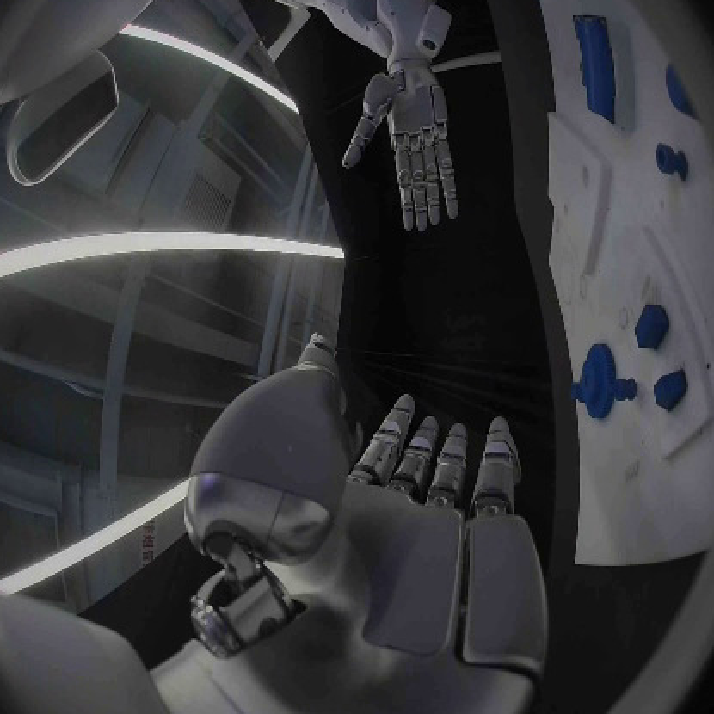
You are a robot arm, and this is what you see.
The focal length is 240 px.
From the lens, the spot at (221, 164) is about 1.89 m away.
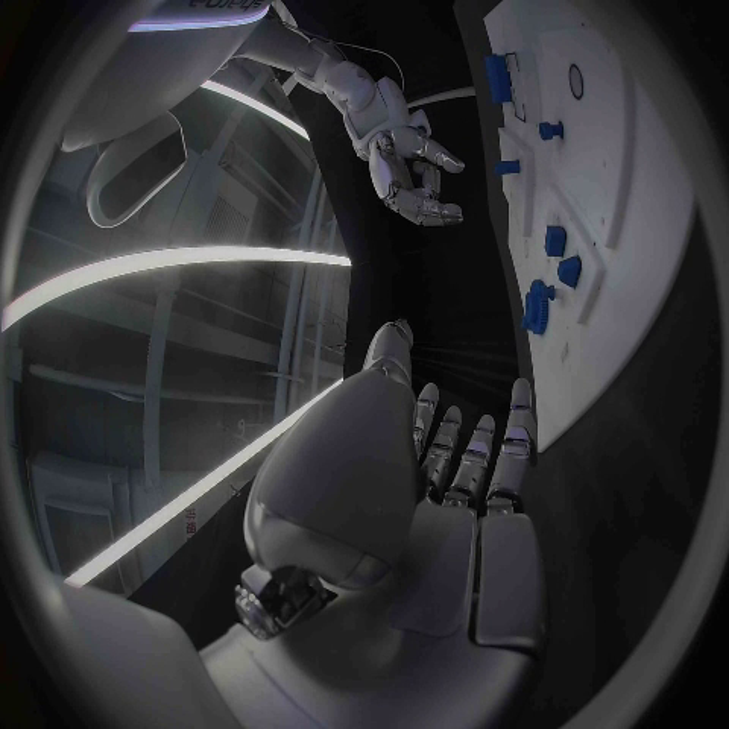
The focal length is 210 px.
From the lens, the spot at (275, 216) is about 2.27 m away.
